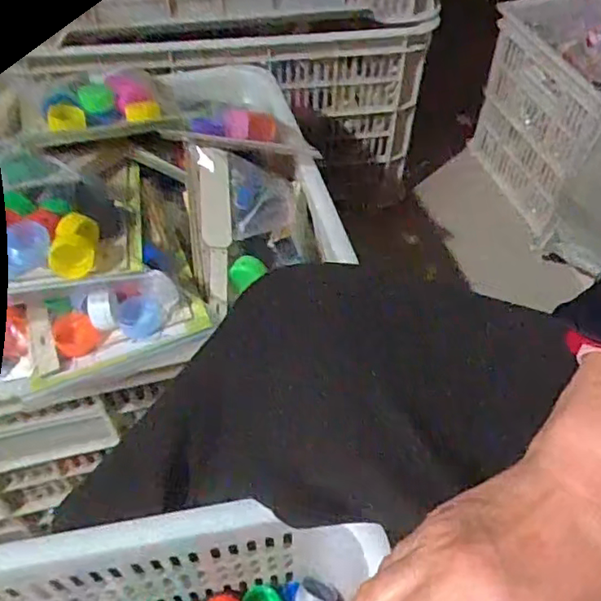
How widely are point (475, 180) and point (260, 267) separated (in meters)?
0.689

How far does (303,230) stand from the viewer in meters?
0.571

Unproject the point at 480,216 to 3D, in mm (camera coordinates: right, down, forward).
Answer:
(328, -154, 1097)

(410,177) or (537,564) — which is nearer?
(537,564)

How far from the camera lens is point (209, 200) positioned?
1.731 feet

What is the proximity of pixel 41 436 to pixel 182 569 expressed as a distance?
17.9cm

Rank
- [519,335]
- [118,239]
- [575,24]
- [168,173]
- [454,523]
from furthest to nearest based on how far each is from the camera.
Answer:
[575,24]
[168,173]
[118,239]
[519,335]
[454,523]

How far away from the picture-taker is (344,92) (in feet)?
2.838

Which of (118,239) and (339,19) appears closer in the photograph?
(118,239)

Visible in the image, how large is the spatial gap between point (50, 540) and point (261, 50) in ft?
2.106

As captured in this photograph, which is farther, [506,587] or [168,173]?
[168,173]

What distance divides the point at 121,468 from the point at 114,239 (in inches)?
7.68

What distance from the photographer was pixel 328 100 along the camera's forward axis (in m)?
0.869

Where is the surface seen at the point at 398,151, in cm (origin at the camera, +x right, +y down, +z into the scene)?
(15.9, -24.0, 97.1)

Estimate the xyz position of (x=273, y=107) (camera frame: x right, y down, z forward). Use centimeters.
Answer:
(-3.3, -23.5, 72.9)

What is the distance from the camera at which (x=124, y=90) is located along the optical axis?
57.5cm

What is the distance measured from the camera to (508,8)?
3.020ft

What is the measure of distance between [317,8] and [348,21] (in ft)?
0.146

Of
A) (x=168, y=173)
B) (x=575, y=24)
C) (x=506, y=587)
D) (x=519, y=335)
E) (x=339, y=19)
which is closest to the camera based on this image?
(x=506, y=587)

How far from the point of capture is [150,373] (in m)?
0.476

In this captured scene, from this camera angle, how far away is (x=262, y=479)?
1.209 feet

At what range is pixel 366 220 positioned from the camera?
1.033 metres

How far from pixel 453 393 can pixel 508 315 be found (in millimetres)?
56
